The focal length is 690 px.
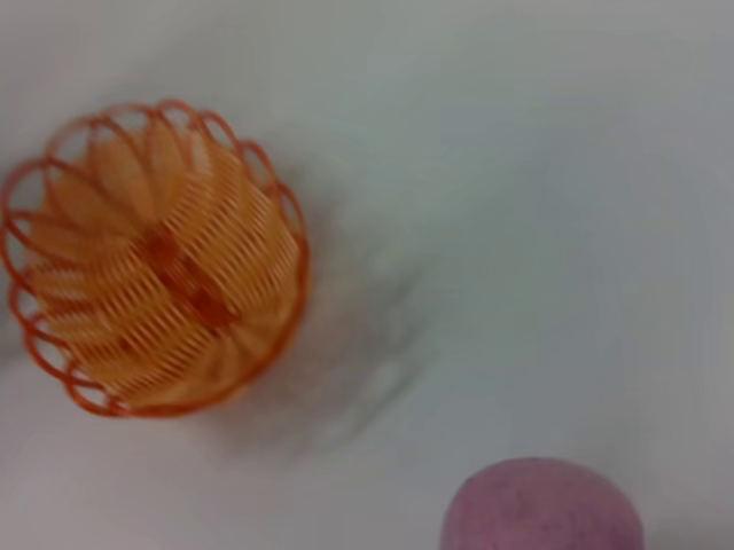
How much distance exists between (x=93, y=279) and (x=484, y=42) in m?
0.23

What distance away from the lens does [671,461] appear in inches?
9.63

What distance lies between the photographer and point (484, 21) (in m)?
0.37

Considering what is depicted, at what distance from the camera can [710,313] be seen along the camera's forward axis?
26.6 cm

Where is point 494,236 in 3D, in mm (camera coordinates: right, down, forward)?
(53, -18, 307)

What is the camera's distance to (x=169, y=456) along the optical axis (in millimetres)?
299

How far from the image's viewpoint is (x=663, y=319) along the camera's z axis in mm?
269

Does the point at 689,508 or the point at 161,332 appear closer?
the point at 689,508

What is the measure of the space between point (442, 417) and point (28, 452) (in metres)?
0.19

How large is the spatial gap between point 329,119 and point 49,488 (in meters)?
0.22

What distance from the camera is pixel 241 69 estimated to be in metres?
0.40

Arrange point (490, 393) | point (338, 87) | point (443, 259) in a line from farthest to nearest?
point (338, 87)
point (443, 259)
point (490, 393)

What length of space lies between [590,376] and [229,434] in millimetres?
149

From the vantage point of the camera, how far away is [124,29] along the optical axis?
447 mm

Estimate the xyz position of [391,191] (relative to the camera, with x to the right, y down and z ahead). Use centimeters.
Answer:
(0.8, -4.1, 33.4)

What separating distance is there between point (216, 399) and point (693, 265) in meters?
0.19

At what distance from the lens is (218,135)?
0.38 m

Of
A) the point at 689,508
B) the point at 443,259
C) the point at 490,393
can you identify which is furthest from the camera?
the point at 443,259

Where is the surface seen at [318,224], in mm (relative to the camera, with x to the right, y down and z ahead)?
(-27, -26, 336)

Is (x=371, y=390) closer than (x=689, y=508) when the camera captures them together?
No

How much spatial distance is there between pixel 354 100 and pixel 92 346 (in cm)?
17.9

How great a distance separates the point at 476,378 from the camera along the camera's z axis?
0.28 metres

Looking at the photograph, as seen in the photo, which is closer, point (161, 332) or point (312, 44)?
point (161, 332)
